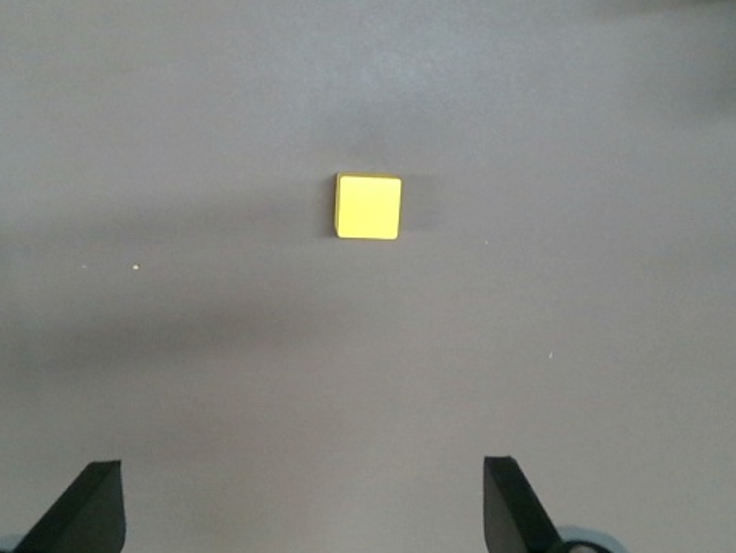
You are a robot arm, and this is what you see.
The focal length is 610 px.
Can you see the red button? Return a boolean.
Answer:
false
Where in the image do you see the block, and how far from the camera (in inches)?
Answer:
(368,206), 20 in
